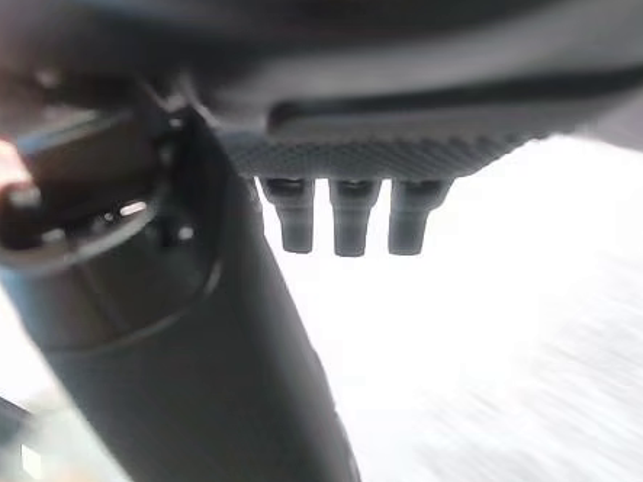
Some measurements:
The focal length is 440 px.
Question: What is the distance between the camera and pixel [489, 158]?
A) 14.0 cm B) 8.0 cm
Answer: B)

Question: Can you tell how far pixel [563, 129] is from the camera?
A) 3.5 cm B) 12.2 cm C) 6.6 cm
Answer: C)

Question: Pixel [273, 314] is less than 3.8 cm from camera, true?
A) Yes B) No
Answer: B)

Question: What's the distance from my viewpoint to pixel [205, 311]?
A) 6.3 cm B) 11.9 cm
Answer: A)

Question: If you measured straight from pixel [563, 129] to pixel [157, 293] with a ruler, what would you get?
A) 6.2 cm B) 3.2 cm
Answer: A)

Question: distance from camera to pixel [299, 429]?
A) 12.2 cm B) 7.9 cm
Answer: B)

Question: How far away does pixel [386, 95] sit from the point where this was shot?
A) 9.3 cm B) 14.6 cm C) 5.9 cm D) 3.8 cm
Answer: C)

